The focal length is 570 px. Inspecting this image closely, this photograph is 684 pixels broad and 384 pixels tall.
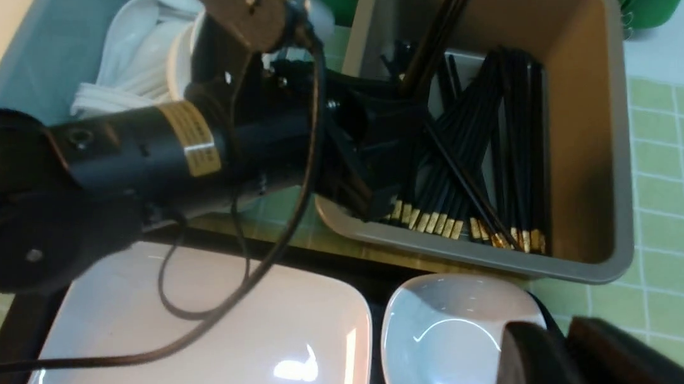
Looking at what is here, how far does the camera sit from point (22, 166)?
0.760ft

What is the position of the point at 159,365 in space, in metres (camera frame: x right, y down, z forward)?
(-0.137, 0.131, 0.429)

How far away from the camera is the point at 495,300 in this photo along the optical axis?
0.45 metres

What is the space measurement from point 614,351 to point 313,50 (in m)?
0.18

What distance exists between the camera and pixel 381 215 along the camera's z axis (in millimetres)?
295

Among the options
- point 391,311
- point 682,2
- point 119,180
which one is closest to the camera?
point 119,180

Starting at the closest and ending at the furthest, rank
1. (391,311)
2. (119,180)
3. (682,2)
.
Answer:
(119,180) < (391,311) < (682,2)

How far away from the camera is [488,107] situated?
0.55m

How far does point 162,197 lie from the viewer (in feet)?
0.87

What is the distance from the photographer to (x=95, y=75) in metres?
0.54

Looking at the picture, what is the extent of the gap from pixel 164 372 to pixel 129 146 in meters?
0.23

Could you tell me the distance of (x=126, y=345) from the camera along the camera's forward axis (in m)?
0.43

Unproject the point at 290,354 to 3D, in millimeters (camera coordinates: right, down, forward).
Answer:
(-39, 125, 436)

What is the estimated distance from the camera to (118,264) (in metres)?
0.46

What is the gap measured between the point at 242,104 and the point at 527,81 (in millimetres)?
386

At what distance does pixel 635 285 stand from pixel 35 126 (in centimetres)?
45.7

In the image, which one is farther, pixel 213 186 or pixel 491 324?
pixel 491 324

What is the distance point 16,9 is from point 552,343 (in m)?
0.67

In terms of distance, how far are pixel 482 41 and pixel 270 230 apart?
294 millimetres

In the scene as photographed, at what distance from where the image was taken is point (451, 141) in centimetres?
53.1

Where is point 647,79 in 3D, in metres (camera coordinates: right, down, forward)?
(0.315, -0.117, 0.596)

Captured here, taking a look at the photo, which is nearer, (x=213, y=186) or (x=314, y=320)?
(x=213, y=186)

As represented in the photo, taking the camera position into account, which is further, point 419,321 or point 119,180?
point 419,321
